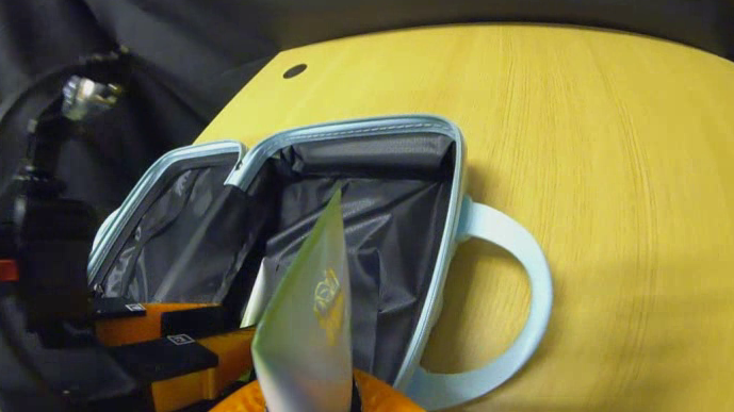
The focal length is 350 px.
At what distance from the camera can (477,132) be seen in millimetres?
386

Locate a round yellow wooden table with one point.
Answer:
[639,208]

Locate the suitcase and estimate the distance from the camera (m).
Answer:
(362, 128), 0.323 m

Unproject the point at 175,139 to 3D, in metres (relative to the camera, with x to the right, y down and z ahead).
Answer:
(-0.546, -0.229, 0.863)

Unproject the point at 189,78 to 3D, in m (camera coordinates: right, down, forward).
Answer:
(-0.488, -0.429, 0.818)

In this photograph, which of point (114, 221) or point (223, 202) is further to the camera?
point (114, 221)

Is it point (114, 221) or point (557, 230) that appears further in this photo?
point (114, 221)

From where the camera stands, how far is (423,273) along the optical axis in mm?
278

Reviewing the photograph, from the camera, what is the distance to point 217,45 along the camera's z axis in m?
0.733

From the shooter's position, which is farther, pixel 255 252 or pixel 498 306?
pixel 255 252

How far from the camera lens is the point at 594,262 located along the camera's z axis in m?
0.246

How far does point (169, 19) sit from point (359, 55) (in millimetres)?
529

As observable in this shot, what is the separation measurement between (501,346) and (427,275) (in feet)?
0.302

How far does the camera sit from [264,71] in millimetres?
735

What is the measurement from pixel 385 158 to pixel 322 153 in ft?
0.235

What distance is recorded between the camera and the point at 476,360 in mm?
235

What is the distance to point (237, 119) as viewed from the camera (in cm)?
62.7

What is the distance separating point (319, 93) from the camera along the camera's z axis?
570mm

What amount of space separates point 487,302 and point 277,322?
0.233 metres
